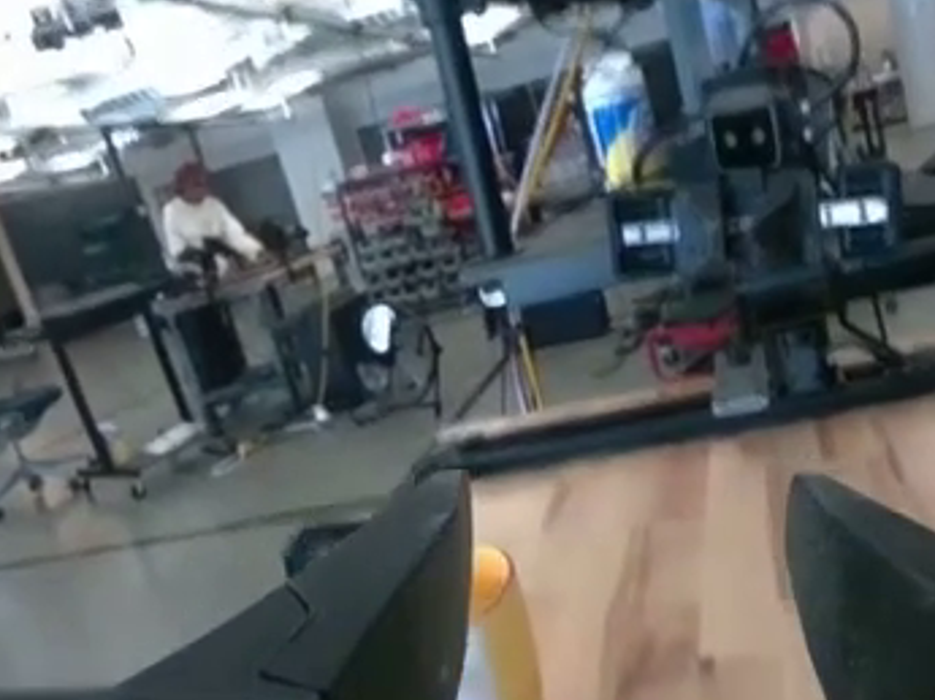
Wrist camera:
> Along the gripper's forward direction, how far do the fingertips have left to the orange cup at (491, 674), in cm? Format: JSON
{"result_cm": 22.2}
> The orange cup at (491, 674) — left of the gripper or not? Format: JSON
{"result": true}
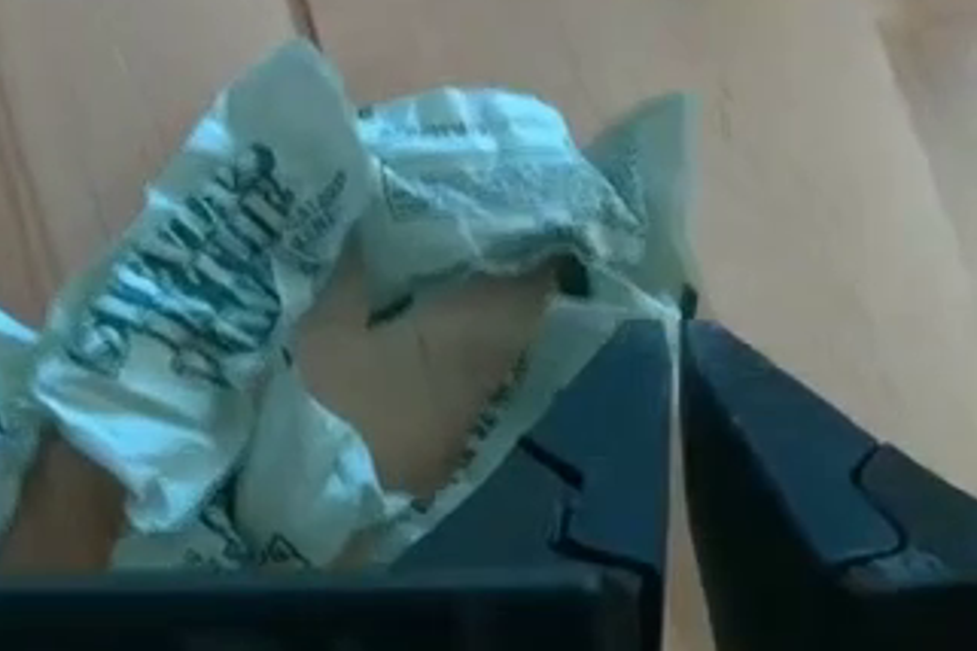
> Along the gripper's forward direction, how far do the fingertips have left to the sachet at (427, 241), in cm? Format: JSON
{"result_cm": 1.0}
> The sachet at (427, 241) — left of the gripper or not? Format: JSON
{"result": true}
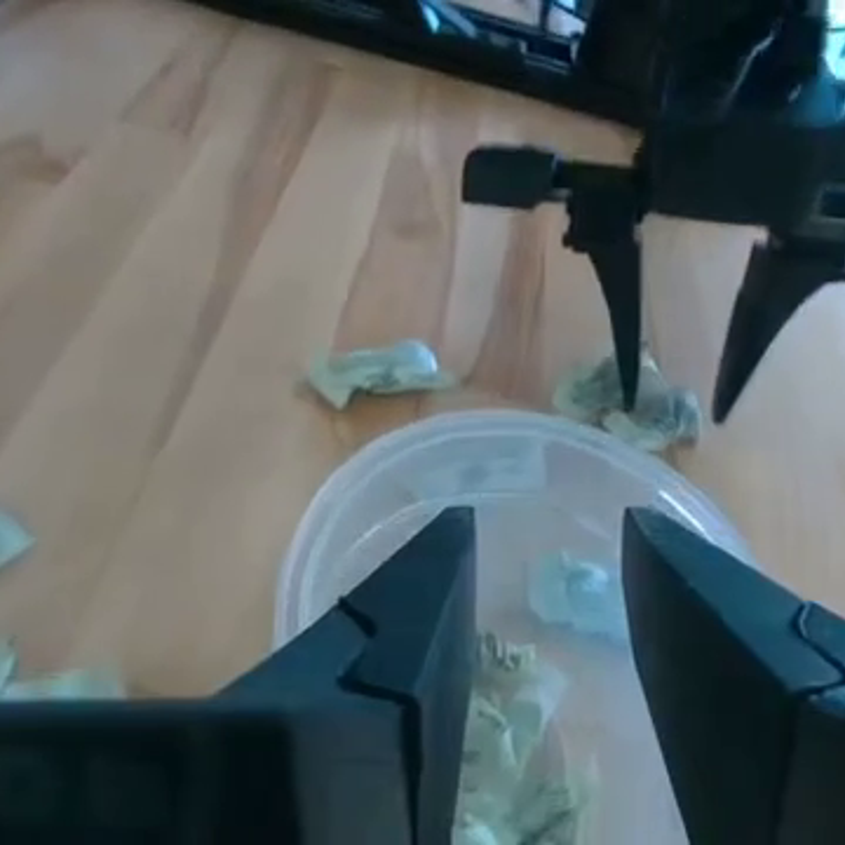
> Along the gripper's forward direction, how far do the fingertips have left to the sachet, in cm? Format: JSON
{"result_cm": 12.3}
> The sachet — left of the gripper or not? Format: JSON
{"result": false}
